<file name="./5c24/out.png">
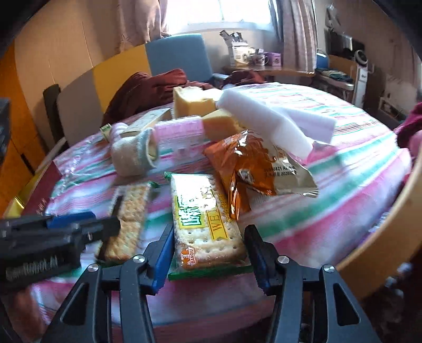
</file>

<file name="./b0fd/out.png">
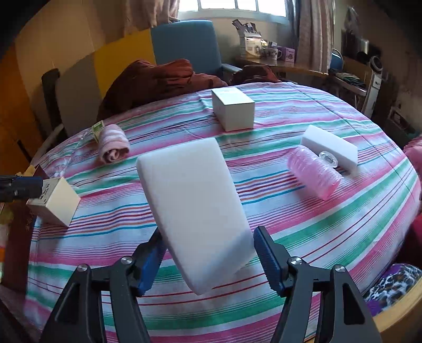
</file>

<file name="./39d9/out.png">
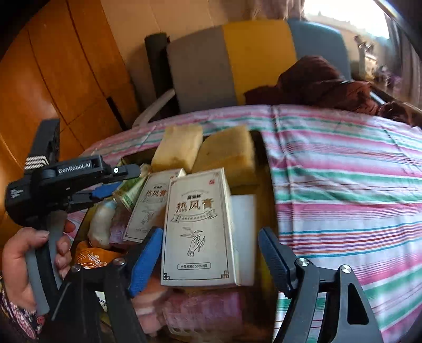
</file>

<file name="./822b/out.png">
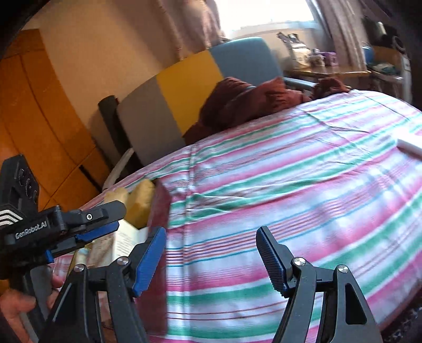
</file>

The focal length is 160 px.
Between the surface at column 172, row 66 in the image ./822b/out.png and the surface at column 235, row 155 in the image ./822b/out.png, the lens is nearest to the surface at column 235, row 155 in the image ./822b/out.png.
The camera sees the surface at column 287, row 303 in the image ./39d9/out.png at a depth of 11.4 centimetres.
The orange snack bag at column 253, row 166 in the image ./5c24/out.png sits 12.2 centimetres from the camera.
